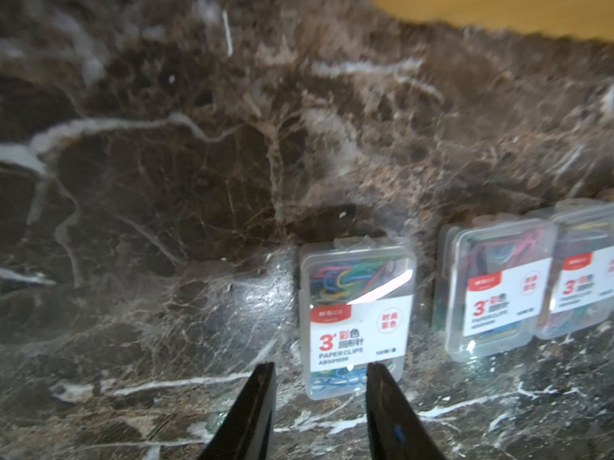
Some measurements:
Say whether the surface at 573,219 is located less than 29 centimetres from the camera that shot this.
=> Yes
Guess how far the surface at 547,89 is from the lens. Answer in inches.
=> 4.7 inches
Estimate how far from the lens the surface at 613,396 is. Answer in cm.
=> 22.3 centimetres
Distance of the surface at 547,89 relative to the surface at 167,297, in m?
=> 0.205 metres
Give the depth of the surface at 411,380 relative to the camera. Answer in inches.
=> 6.6 inches
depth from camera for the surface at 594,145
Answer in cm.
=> 13.5 centimetres
